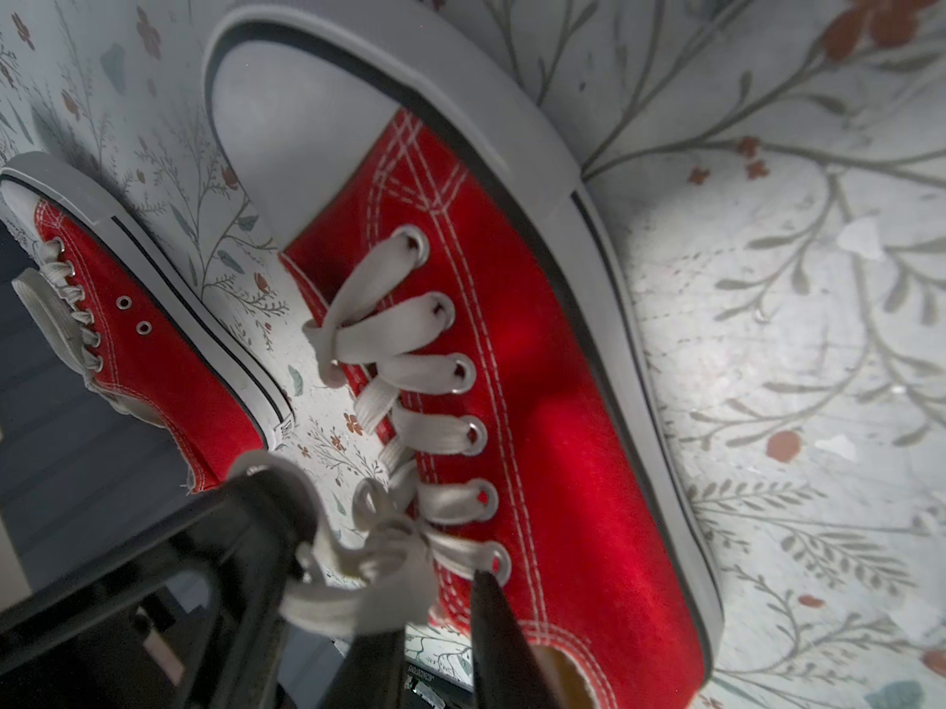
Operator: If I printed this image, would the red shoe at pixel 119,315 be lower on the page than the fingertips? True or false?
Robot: False
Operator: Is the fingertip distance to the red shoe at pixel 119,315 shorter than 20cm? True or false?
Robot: False
